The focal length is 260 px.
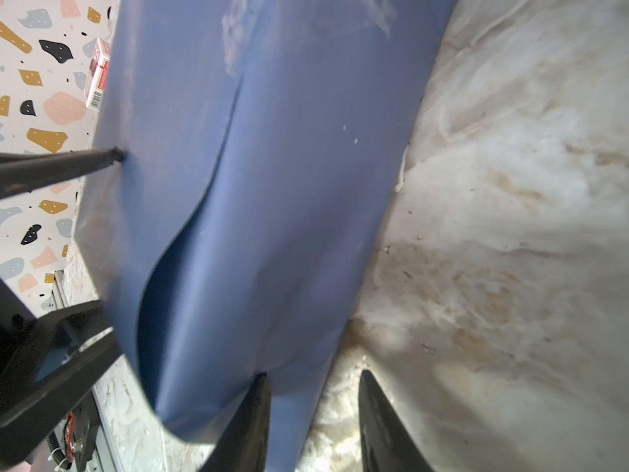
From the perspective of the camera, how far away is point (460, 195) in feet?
0.319

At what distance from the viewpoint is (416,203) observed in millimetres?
107

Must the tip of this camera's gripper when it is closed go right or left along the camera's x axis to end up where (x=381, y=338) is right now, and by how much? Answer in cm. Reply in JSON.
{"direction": "right", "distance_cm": 2.9}

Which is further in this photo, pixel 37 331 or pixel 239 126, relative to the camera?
pixel 37 331

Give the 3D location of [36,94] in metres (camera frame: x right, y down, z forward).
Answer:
(-0.509, -0.243, 0.480)

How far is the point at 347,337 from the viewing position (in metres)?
0.121

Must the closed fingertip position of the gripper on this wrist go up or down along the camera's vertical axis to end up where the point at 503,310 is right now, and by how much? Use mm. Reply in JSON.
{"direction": "up", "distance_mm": 27}

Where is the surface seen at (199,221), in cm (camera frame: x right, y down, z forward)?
(-2.9, -0.4, 6.7)

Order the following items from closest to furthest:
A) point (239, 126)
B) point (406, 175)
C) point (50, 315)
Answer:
point (239, 126) → point (406, 175) → point (50, 315)

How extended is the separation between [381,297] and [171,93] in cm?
10.1

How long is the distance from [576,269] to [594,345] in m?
0.020

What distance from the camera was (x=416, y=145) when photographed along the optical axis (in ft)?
0.357

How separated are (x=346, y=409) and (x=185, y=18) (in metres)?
0.146

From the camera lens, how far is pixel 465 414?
9.0cm

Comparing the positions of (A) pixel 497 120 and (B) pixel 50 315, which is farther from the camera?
(B) pixel 50 315

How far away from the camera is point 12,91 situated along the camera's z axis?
460mm

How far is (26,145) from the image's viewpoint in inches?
19.22

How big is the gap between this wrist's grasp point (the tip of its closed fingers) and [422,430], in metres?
0.045

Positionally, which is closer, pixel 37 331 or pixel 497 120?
pixel 497 120

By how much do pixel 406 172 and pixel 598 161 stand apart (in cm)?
5.6

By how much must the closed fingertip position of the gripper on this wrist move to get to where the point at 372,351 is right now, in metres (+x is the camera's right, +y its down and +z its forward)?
(0.026, -0.004, 0.018)

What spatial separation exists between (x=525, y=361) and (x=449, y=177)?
6.1 cm

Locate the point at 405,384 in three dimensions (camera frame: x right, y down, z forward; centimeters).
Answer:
(3.5, 5.4, 10.3)

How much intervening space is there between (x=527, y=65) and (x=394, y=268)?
8.0 cm

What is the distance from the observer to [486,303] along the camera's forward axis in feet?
0.294

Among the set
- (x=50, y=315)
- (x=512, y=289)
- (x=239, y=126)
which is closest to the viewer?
(x=239, y=126)

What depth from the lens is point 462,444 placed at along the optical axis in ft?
0.296
